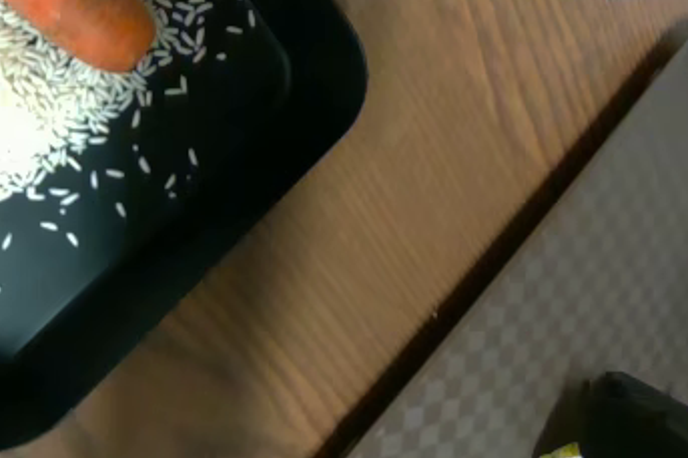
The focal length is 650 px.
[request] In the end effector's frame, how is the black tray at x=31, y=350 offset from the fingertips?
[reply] 8.6 centimetres to the left, 8.5 centimetres down and 11.2 centimetres forward
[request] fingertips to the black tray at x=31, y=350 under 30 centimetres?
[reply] yes
